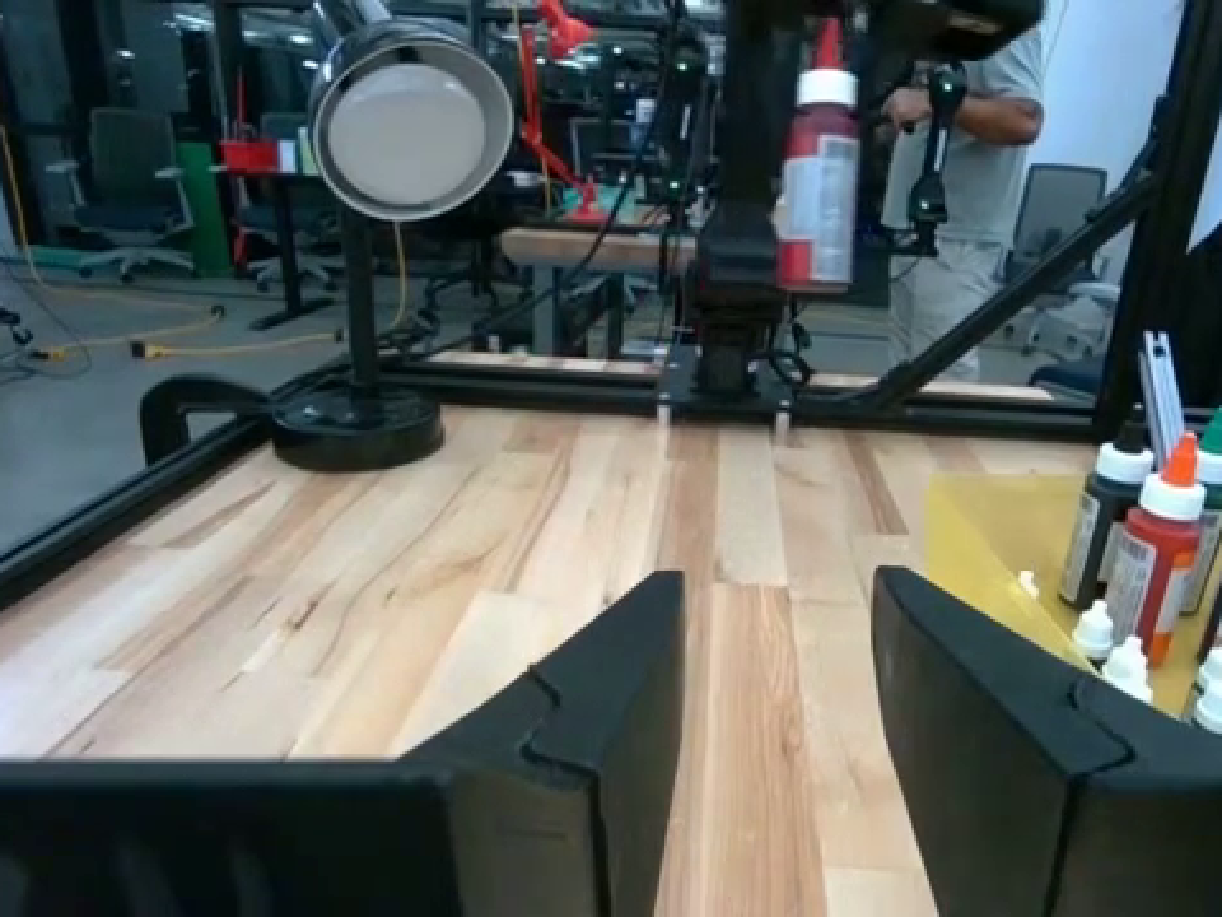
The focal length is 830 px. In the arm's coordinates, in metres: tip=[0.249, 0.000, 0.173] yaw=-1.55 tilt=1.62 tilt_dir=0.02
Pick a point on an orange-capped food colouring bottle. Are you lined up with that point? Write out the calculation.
Orange-capped food colouring bottle: at (1154, 561)
Where the gripper would land if it went straight down: below the image
Gap right in the image ≈ 0.218 m
Gap up in the image ≈ 0.279 m
Image right, in the arm's axes = (cos(yaw), sin(yaw)) = (cos(-1.55), sin(-1.55)) = (0.021, -1.000)
Image up, in the arm's axes = (-sin(yaw), cos(yaw)) = (1.000, 0.021)
Move = gap right * image right + gap up * image up = 0.218 * (0.021, -1.000) + 0.279 * (1.000, 0.021) = (0.284, -0.212) m
Target = tip + move = (0.249, 0.000) + (0.284, -0.212) = (0.533, -0.212) m
Distance to move = sqrt(0.284^2 + (-0.212)^2) = 0.354 m
Lined up (within 0.02 m)? 0.354 >= 0.02, so no
